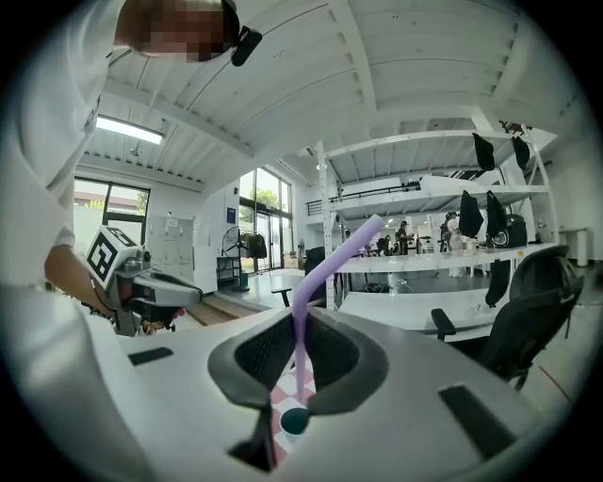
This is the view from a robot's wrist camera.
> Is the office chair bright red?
No, the office chair is black.
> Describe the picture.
A gripper holds a purple bendy straw above a small round container in a bright indoor workspace, with a person at the left and shelves and a black chair at the right.
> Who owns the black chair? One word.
Unknown; the photo can't tell.
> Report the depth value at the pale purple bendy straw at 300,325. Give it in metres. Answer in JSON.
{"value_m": 0.09}
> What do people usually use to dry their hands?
A towel
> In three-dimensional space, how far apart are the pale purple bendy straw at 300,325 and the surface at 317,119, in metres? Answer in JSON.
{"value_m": 2.19}
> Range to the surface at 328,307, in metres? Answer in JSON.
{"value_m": 0.91}
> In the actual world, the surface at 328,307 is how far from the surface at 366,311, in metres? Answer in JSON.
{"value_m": 0.30}
